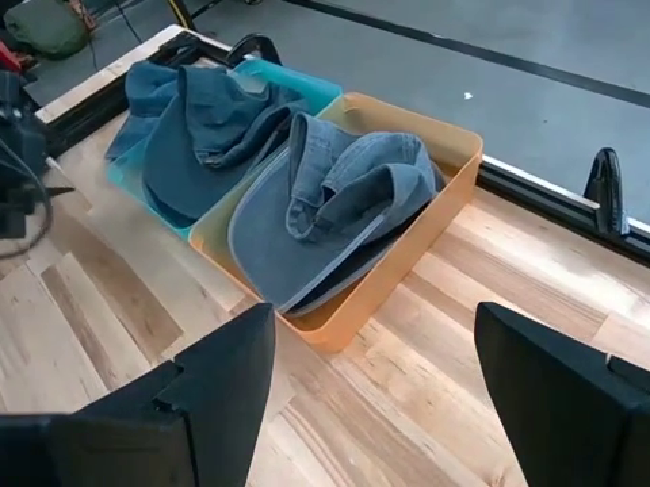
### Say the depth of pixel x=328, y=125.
~448 mm.

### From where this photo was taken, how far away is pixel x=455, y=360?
~363 mm.

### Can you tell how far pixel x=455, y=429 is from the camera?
~333 mm.

